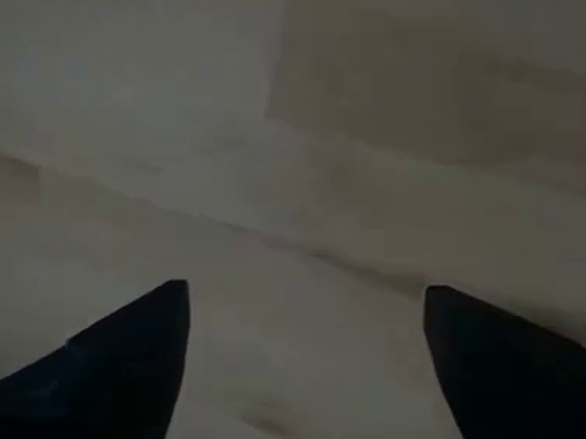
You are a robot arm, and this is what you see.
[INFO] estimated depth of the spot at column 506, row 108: 17cm.
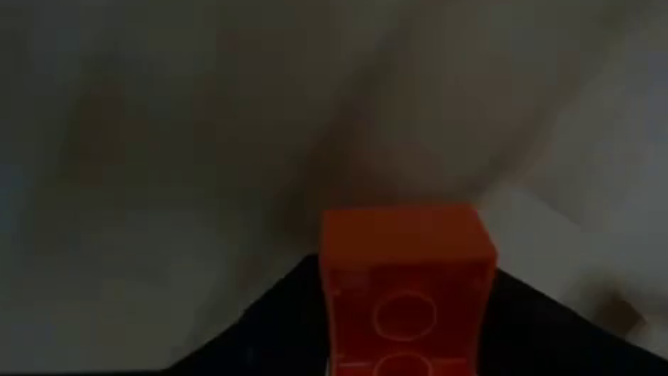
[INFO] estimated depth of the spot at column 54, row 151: 10cm.
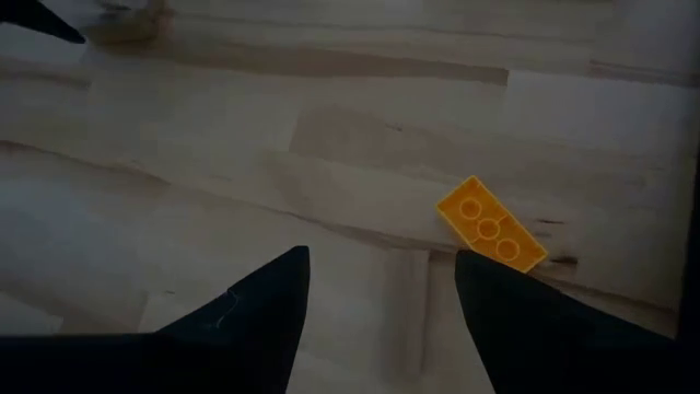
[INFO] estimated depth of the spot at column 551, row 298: 7cm.
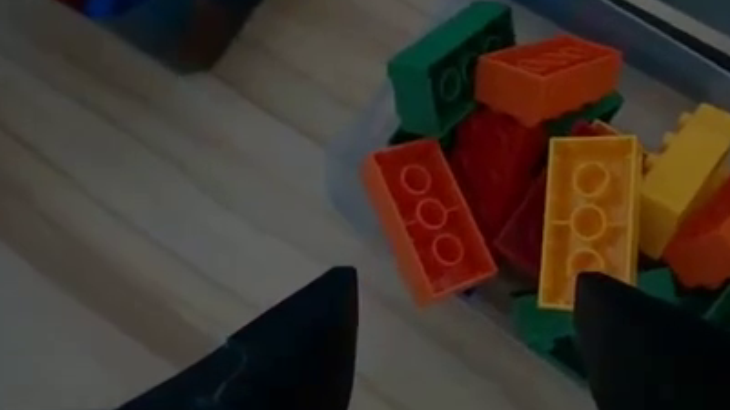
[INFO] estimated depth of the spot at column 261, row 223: 33cm.
